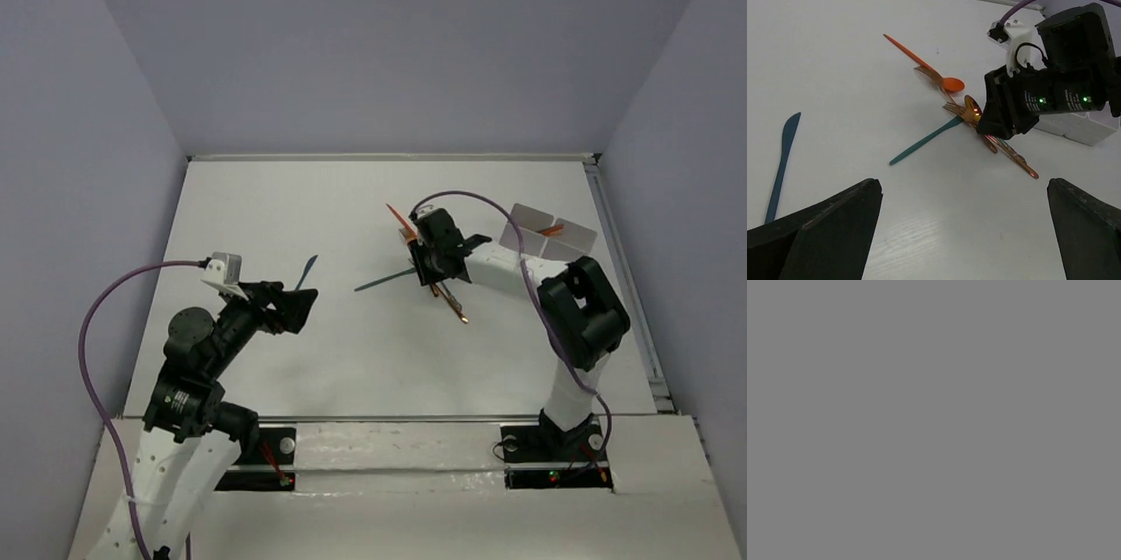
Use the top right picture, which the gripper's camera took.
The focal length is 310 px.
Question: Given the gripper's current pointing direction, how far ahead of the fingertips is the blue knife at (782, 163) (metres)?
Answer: 0.133 m

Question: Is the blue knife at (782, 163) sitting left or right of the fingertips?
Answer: left

